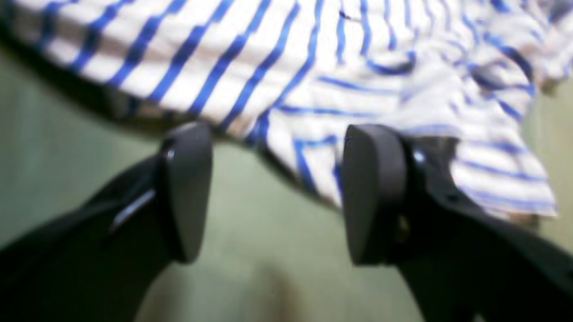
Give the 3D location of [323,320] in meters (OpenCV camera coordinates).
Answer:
(0.018, 0.077, 0.160)

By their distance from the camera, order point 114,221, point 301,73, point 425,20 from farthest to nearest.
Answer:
1. point 425,20
2. point 301,73
3. point 114,221

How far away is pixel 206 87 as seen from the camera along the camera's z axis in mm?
170

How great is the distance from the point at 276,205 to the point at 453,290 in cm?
10.9

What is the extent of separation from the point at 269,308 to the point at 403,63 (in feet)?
0.556

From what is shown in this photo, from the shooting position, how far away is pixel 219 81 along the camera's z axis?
172 mm

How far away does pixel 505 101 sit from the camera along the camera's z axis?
24.2cm

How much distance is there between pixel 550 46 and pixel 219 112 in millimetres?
306

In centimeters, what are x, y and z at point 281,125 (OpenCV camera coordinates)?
(-0.3, -1.9, 18.1)

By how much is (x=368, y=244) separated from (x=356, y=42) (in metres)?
0.165

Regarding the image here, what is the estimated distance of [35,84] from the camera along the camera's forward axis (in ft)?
0.534

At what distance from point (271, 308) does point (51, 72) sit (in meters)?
0.161

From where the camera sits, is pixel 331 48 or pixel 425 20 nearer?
pixel 331 48

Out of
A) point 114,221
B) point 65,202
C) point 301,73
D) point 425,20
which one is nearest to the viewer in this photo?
point 114,221

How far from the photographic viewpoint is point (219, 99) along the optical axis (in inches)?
6.71

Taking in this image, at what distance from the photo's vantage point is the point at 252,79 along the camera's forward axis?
0.587 ft

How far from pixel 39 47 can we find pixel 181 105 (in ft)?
0.232

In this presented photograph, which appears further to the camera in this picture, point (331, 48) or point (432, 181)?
point (331, 48)

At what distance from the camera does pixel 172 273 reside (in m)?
0.148

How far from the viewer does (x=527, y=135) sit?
253mm

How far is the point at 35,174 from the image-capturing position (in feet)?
0.483

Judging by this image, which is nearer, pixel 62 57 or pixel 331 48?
pixel 62 57

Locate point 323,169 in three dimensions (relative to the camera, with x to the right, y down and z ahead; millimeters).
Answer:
(20, 5, 179)
